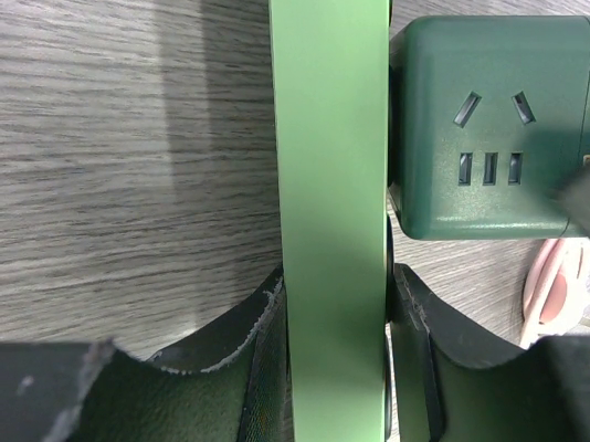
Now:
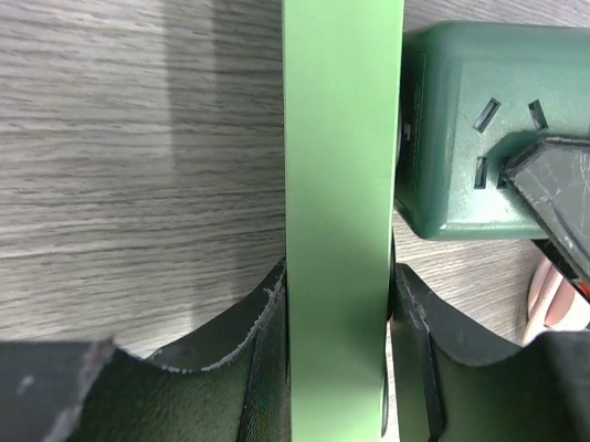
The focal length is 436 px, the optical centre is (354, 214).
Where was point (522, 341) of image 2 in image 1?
[520, 340]
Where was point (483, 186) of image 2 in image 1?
moved
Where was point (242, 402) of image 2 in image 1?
on the gripper
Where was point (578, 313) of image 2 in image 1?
[570, 309]
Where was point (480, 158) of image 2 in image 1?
moved
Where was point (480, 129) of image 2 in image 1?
moved
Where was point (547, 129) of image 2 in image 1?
moved
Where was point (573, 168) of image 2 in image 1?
moved
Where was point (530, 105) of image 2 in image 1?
moved
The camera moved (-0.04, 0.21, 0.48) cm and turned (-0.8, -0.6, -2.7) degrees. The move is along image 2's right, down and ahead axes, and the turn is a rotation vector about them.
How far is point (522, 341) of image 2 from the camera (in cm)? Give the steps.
Same point in image 1: (520, 340)
Lens distortion: small
Without the rotation = (520, 340) rotated by (0.8, 0.6, 2.7) degrees = (519, 342)
Disparity in x = 519 - 522 = -3 px, too small to triangulate
Depth ≈ 29.8 cm
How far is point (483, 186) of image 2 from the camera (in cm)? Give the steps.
Same point in image 1: it moved, so can't triangulate
Depth ≈ 12.0 cm
